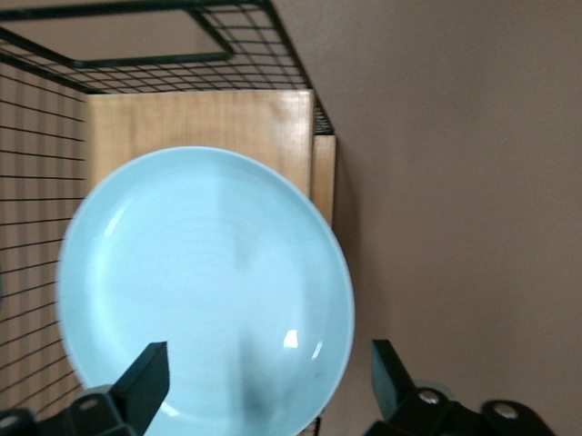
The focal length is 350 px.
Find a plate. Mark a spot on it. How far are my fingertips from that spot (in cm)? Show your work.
Where the fingertips would meet: at (270, 347), depth ≈ 16.4 cm
Plate: at (199, 292), depth ≈ 19.6 cm
Forward = object depth - fingertip depth = 19.6 - 16.4 = 3.2 cm
Right of the fingertips ≈ -4.1 cm
Down from the fingertips ≈ -1.9 cm
Total distance = √(forward² + right² + down²) = √(3.2² + (-4.1)² + (-1.9)²) = 5.5 cm
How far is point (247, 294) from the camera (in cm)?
19.0
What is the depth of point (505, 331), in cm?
33.4
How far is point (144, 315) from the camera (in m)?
0.201
